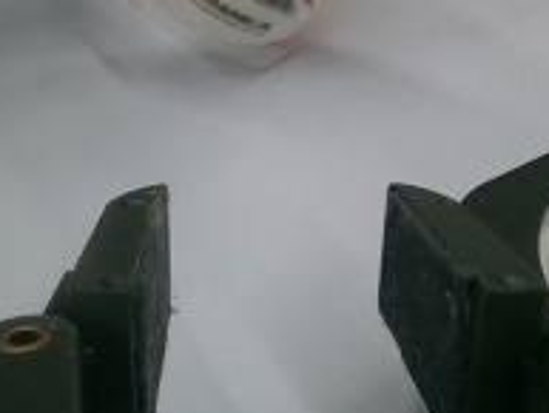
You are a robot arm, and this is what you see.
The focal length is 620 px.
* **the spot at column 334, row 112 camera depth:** 269 mm
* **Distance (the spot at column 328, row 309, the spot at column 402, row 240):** 110 mm
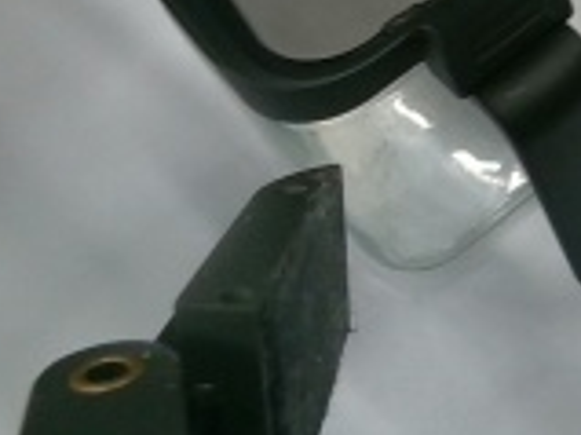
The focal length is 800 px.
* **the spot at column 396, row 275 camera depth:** 186 mm
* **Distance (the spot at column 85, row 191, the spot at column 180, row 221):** 36 mm
